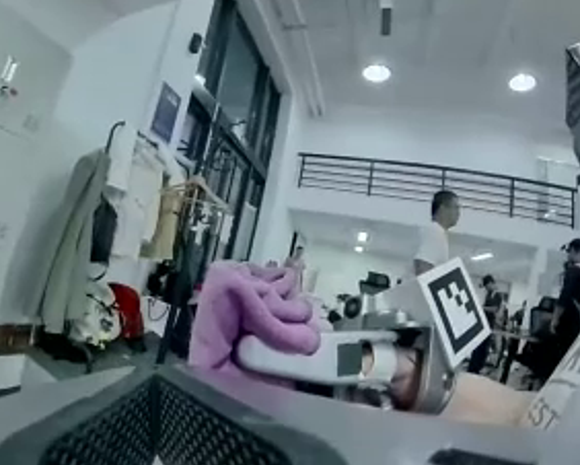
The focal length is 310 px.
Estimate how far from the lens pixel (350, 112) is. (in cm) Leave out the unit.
715.1
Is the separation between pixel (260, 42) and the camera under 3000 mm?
no
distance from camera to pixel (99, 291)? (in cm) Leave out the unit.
169.8
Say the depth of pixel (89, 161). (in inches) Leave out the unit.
59.6
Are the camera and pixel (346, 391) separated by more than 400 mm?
no
